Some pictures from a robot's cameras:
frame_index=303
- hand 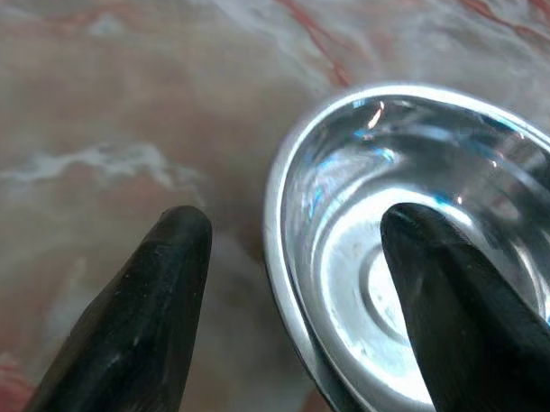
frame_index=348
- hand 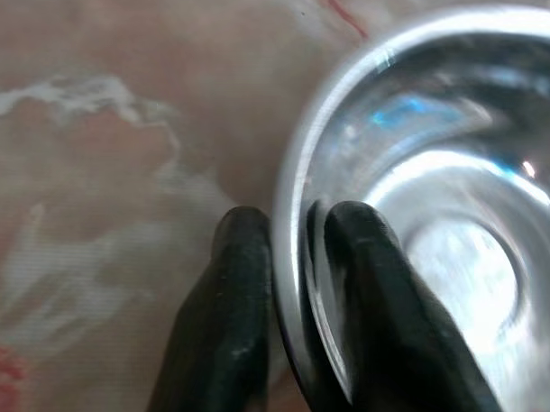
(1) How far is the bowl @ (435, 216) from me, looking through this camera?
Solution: about 134 mm
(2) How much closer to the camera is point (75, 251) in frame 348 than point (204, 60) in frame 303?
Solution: 94 mm
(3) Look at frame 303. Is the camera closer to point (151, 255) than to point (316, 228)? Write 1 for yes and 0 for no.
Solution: 1
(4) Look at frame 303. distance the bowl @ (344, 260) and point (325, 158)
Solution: about 44 mm
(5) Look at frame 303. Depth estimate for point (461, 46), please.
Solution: about 280 mm
